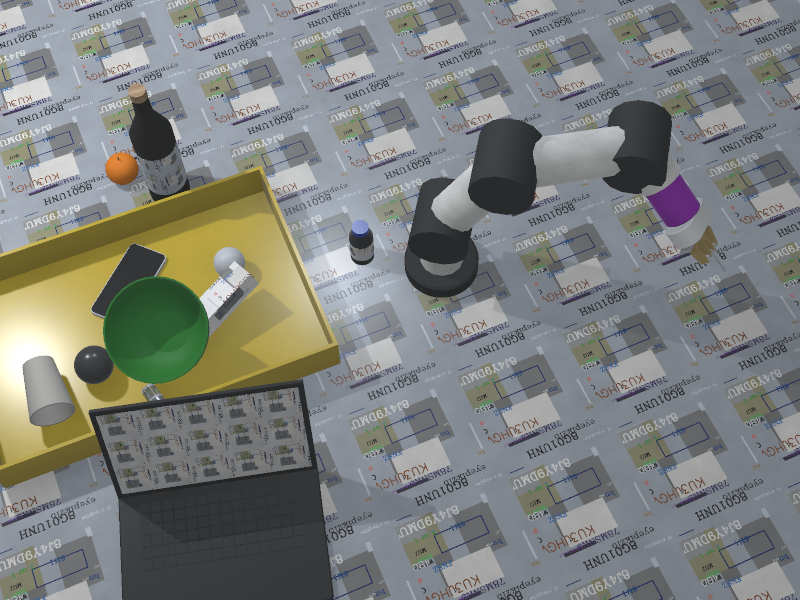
- nearer to lens (the surface at (450, 78) / the ball at (93, 364)): ball at (93, 364)
- estimated 3D distance, the ball at (93, 364) to the bottle at (361, 243) (feet): 1.7
- range to the laptop at (218, 496) (feet): 6.2
- z offset the surface at (336, 49) from the surface at (215, 396) (feet): 1.9
- the surface at (450, 78) to the laptop at (218, 496) dist (feet): 3.2
- the bottle at (361, 243) observed depth (feet): 6.7
